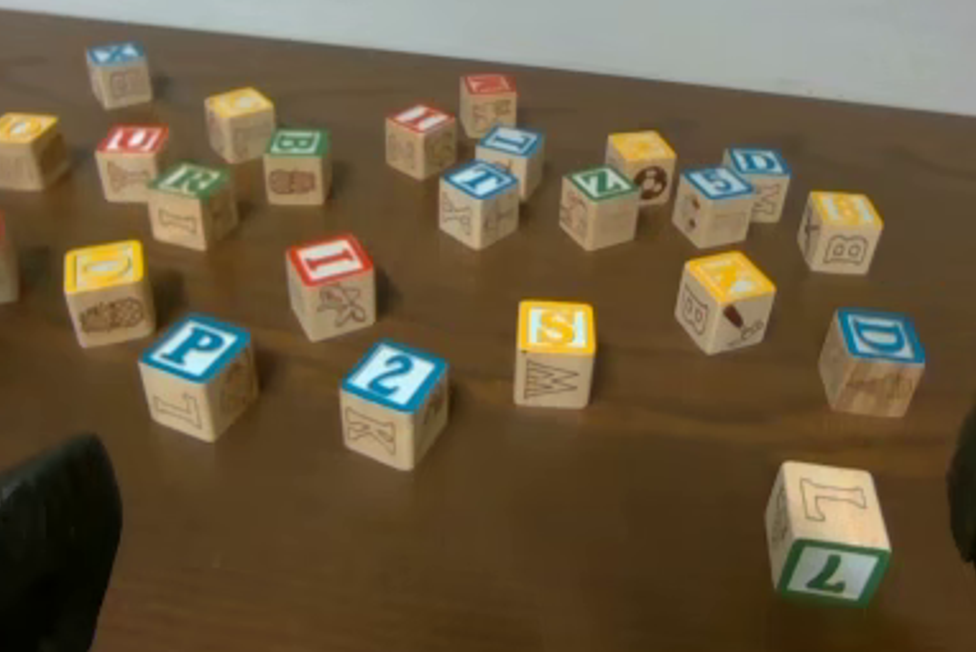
On the horizontal interval spanning the centers of the cube at 823,515 and the yellow block at 103,264, which end, right or left, is the yellow block at 103,264 at? left
Which of the image's two halves, right or left, should you print if you want the yellow block at 103,264 out of the print? right
Picture a shutter sliding down over the image from the top. Which gets covered first: the yellow block at 103,264 or the cube at 823,515? the yellow block
If this picture were rotated 90 degrees counterclockwise, which of the cube at 823,515 or the yellow block at 103,264 would be further left? the yellow block
